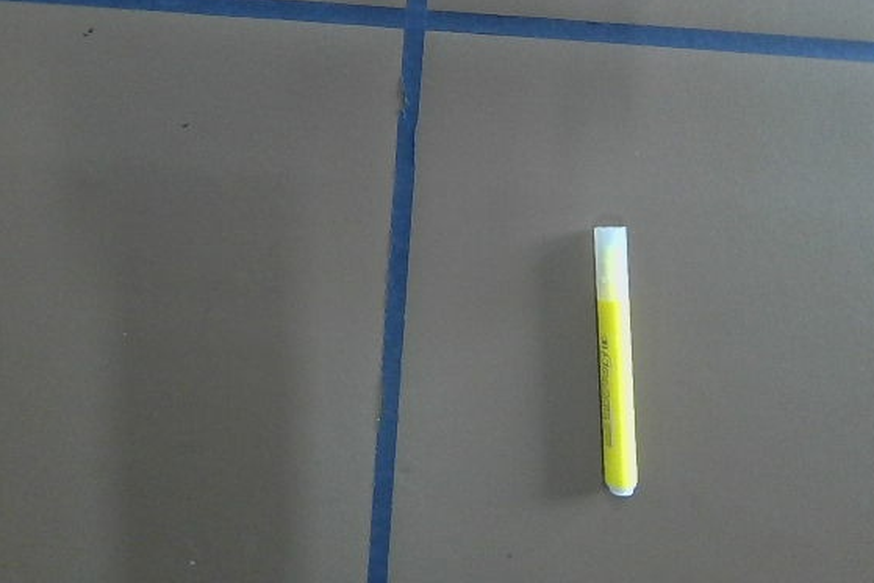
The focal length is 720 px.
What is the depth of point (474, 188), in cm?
36.2
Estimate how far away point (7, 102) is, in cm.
35.6
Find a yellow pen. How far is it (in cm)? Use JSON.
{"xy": [612, 238], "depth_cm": 36.0}
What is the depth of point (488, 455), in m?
0.365
